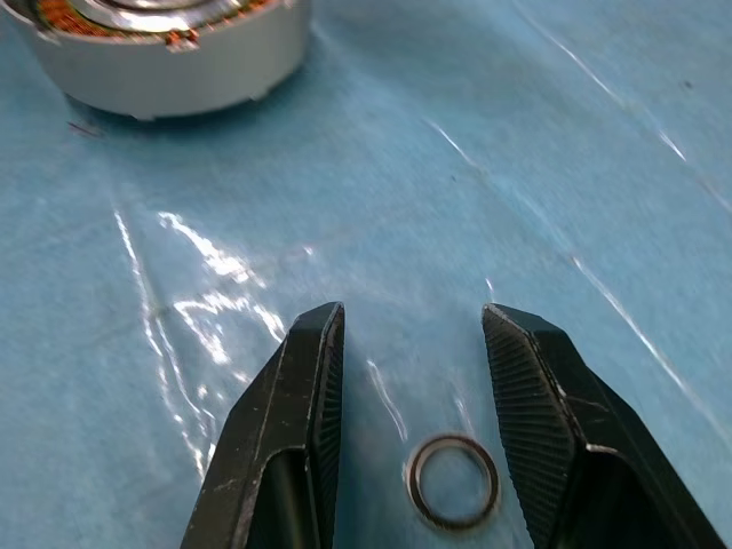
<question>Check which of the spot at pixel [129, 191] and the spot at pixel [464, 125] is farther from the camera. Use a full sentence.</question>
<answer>Of the spot at pixel [129, 191] and the spot at pixel [464, 125], the one with the larger depth is the spot at pixel [464, 125].</answer>
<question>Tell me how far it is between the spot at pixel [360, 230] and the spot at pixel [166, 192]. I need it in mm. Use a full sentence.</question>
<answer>The estimated distance from the spot at pixel [166, 192] to the spot at pixel [360, 230] is 59 mm.</answer>
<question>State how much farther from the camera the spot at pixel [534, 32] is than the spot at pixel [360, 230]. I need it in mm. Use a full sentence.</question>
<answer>The spot at pixel [534, 32] is more remote from the camera than the spot at pixel [360, 230] by 57 mm.</answer>
